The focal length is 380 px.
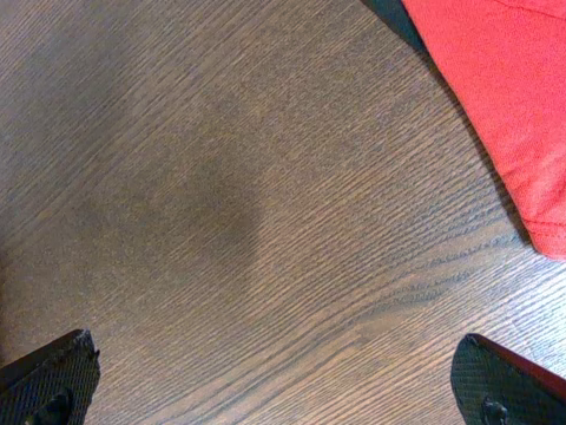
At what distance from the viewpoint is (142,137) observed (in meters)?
0.241

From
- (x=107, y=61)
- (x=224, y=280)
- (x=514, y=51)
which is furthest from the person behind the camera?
(x=107, y=61)

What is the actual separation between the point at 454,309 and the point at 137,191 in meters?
0.197

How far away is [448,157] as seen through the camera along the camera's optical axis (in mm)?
199

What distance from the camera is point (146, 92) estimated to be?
0.241 m

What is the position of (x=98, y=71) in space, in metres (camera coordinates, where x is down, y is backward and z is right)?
(-0.094, -0.250, -0.123)

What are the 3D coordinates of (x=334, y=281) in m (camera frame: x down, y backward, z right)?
(0.038, -0.212, 0.028)

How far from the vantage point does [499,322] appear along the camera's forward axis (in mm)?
192

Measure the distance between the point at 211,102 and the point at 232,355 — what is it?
0.152 metres

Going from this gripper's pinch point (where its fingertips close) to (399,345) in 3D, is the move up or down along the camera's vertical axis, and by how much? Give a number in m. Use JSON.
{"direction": "down", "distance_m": 0.036}

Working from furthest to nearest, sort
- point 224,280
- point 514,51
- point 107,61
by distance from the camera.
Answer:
point 107,61 > point 224,280 > point 514,51

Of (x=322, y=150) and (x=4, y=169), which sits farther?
(x=4, y=169)

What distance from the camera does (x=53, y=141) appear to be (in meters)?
0.258

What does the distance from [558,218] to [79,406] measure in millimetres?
200

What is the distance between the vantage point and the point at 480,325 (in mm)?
194

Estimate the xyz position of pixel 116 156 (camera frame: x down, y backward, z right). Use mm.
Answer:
(-36, -246, -109)

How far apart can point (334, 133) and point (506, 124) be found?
0.275 ft

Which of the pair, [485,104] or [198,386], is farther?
[198,386]

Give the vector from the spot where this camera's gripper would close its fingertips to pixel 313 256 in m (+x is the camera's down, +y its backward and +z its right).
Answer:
(-0.010, -0.120, 0.019)

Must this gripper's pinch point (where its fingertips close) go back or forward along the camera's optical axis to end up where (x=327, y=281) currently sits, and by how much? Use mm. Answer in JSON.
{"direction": "forward", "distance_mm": 118}

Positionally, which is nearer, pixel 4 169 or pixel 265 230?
pixel 265 230

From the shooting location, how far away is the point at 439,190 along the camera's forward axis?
20.0 centimetres

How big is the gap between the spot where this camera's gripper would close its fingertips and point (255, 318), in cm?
13.1

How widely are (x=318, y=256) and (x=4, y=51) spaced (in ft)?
0.880

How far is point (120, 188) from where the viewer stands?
0.245 metres

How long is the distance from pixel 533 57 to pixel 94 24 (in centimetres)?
26.0

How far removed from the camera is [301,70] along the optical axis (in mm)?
218
